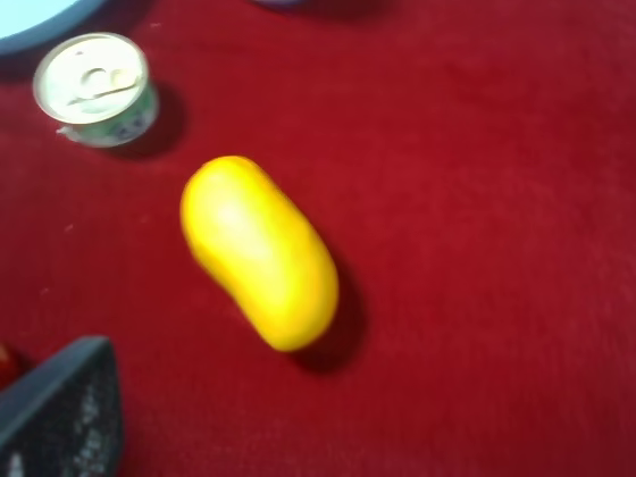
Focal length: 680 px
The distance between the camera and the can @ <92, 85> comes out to 422 mm.
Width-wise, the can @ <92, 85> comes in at 65 mm.
